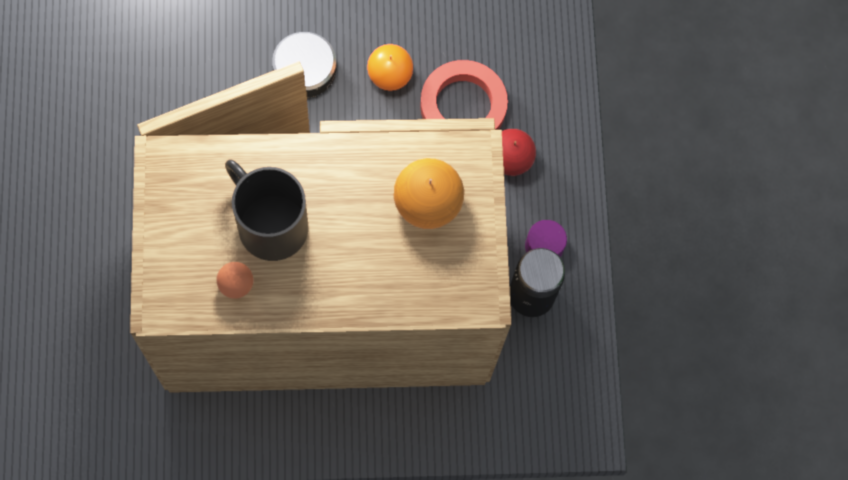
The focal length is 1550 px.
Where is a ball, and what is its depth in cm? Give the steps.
Position in the image: (234, 280)
Edge pixels: (216, 280), (252, 280)
Size in pixels = 252 - 216 = 36 px
True size ≈ 3.8 cm
Distance = focal length * true size / size in pixels = 1550 * 3.8 / 36 = 163.6 cm
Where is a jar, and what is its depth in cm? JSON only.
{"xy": [536, 282], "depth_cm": 190.4}
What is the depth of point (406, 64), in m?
2.062
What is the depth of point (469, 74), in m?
2.089
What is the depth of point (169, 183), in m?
1.732
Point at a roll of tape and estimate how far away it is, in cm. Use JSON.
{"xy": [464, 74], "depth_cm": 209.1}
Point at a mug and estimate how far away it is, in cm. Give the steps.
Position in the image: (269, 211)
Edge pixels: (263, 167), (278, 260)
Size in pixels = sqrt((278 - 263)^2 + (260 - 167)^2) = 94 px
True size ≈ 10.6 cm
Distance = focal length * true size / size in pixels = 1550 * 10.6 / 94 = 174.8 cm
